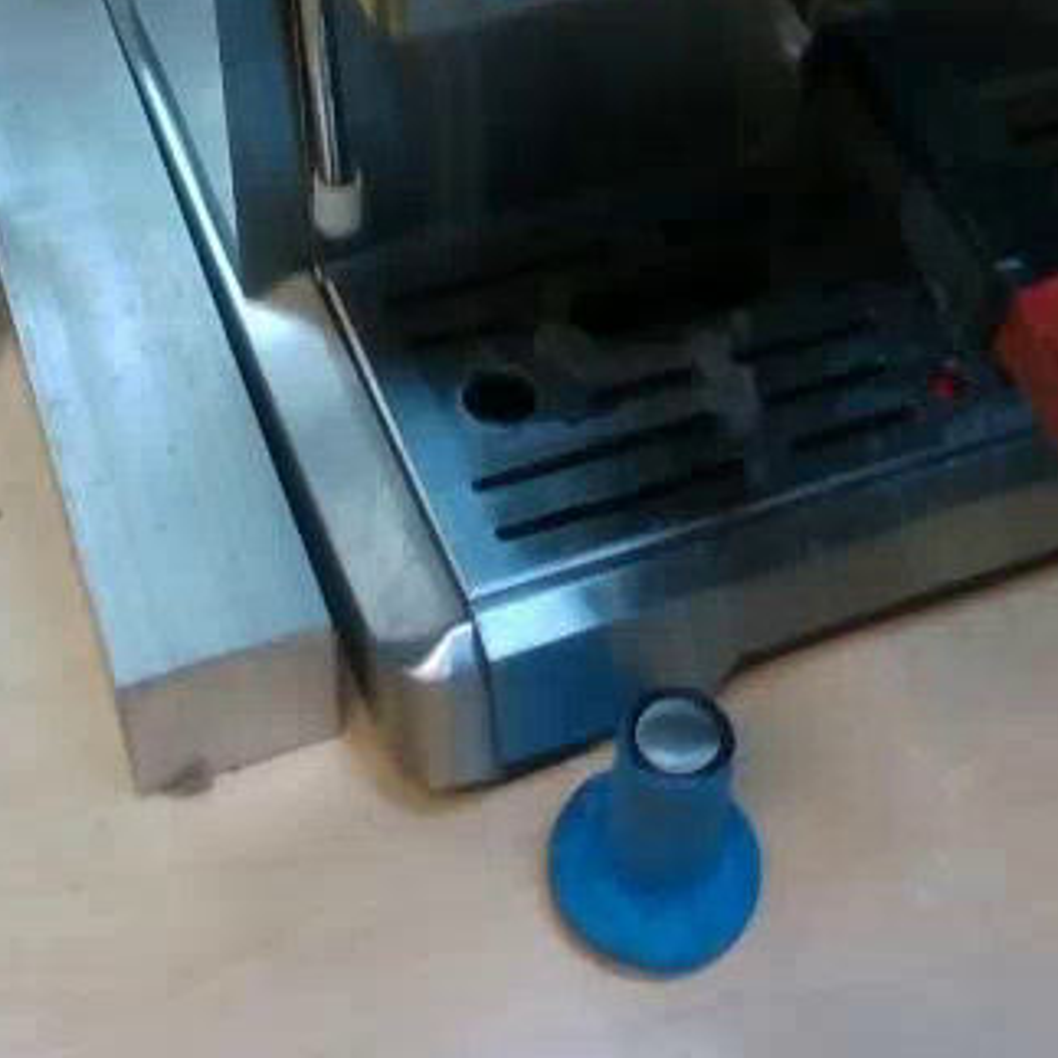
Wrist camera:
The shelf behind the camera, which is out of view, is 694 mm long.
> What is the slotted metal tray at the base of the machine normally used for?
It catches drips and spills while letting the liquid drain through the slots.
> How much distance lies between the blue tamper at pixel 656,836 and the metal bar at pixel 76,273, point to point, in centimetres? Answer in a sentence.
It comes to 21.9 cm.
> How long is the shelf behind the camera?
The shelf behind the camera is 694 mm long.
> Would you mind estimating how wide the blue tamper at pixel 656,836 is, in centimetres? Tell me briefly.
4.8 cm wide.
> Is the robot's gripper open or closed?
The photo doesn't show enough of the gripper to tell whether it is open or closed.
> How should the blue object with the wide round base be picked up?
Grasp it around its upright cylindrical handle and lift it straight up.
